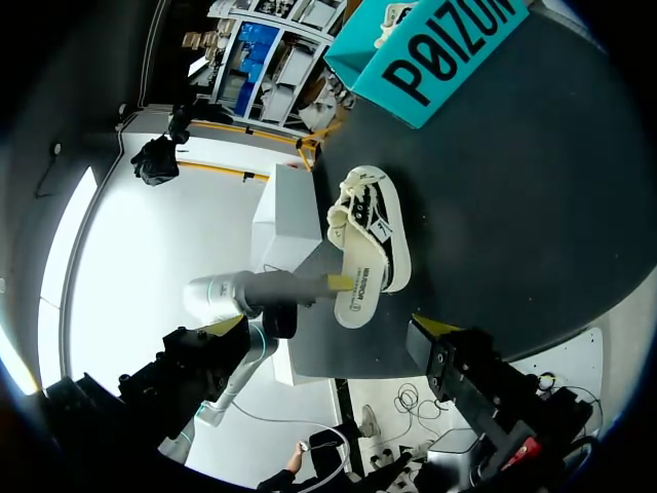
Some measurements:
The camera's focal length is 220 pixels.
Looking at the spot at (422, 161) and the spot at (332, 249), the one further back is the spot at (332, 249).
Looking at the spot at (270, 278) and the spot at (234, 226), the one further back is the spot at (234, 226).
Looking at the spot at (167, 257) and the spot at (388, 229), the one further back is the spot at (167, 257).
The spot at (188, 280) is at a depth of 145.4 cm.
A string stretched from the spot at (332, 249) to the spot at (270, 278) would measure 25.4 cm.
